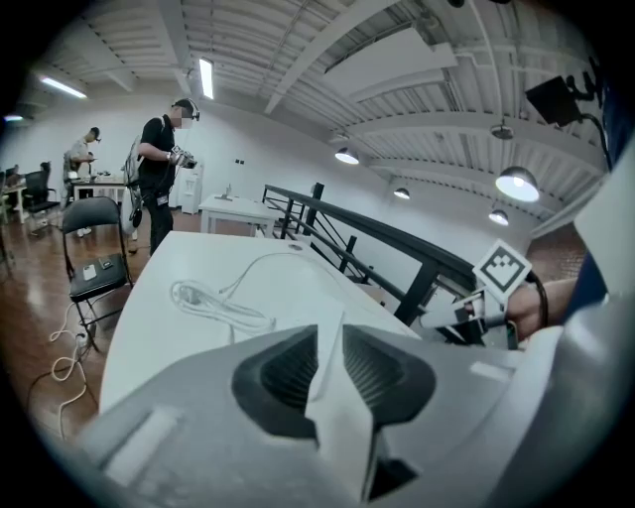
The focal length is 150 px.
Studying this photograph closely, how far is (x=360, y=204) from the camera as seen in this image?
16.376 feet

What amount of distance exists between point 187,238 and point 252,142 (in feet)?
11.78

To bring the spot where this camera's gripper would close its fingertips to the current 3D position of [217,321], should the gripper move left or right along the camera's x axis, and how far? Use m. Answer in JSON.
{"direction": "left", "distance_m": 0.186}

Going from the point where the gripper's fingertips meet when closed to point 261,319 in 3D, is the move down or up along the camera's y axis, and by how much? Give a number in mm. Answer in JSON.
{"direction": "down", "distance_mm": 68}

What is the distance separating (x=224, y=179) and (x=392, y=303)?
19.652ft

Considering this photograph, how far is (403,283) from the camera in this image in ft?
14.54

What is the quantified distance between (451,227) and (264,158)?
5720 millimetres

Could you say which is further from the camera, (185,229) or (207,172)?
(207,172)

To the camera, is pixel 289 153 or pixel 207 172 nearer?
pixel 207 172

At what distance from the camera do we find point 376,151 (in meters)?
3.77

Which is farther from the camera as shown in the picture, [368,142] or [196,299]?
[368,142]

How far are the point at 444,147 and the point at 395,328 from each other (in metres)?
3.80

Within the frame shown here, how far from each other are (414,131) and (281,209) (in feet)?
8.34

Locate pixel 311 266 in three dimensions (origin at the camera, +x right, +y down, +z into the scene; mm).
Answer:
(-40, 52, 540)

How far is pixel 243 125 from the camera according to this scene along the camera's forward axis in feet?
8.21

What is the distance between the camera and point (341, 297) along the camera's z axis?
41.4 cm

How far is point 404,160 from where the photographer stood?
3568 mm

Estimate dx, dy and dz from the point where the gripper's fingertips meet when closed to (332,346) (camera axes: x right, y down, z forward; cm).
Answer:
(1.0, 10.7, 11.7)

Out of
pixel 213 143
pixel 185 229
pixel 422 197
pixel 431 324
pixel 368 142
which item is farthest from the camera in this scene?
pixel 422 197

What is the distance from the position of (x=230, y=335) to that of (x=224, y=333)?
0.037 feet

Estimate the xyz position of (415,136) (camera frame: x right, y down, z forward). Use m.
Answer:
(1.931, -2.406, 2.330)

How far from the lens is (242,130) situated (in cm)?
254.6

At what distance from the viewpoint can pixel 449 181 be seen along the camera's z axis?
3506mm

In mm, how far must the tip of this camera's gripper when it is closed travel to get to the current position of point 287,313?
214

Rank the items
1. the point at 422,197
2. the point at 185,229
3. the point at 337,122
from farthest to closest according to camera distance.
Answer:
the point at 422,197
the point at 337,122
the point at 185,229

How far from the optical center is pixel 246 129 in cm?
257.3

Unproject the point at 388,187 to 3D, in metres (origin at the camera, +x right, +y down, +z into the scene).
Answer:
(2.597, -2.556, 5.294)
